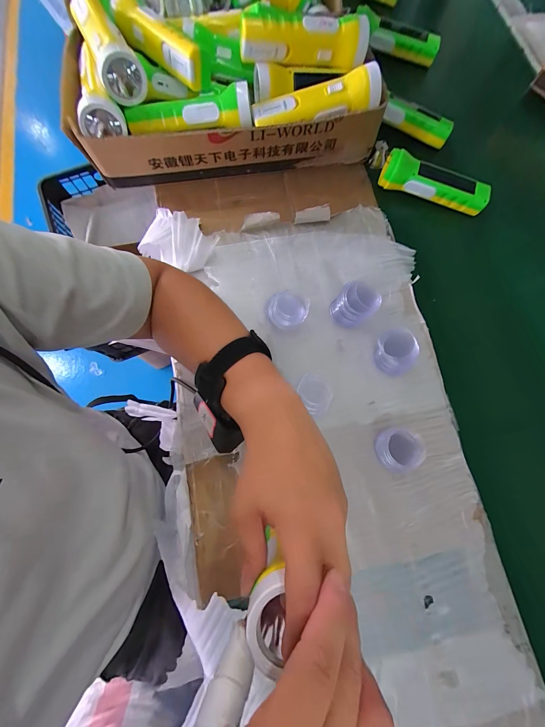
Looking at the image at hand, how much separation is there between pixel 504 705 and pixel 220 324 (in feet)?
1.599

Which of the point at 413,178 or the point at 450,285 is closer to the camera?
the point at 413,178

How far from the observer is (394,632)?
0.989ft

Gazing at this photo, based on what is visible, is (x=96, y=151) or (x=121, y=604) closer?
(x=121, y=604)

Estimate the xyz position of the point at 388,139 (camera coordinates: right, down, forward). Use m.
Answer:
(0.181, -0.347, 0.437)

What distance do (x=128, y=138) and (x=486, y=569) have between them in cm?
64.3

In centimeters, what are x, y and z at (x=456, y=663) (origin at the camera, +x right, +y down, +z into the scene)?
(19.3, 31.3, 29.4)

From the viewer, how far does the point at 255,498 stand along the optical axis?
19.1cm

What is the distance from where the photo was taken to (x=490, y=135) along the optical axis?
1.987 feet

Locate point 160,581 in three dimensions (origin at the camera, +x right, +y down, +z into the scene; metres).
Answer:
(-0.147, 0.287, 0.370)

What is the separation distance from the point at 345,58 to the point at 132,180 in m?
0.327

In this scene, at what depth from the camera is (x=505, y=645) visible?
297 mm

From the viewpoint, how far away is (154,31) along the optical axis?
32.0 cm

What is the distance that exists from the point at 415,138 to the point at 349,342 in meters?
0.362

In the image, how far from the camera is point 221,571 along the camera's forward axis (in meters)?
0.307

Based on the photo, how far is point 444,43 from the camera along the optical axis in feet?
5.858

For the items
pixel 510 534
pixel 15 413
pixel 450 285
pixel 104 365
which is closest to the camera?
pixel 15 413

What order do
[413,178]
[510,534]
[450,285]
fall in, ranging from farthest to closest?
[510,534]
[450,285]
[413,178]

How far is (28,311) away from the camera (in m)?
0.197

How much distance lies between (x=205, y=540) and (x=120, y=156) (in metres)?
0.474

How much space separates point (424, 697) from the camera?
11.29 inches

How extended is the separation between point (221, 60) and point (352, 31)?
0.548 ft

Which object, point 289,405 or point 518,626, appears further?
point 518,626
